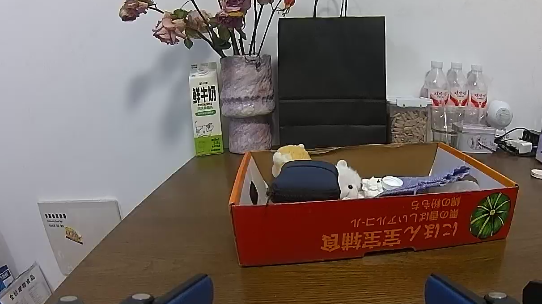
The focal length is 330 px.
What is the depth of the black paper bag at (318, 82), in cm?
77.9
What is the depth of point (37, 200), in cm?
95.8
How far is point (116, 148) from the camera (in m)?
0.906
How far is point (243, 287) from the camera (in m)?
0.315
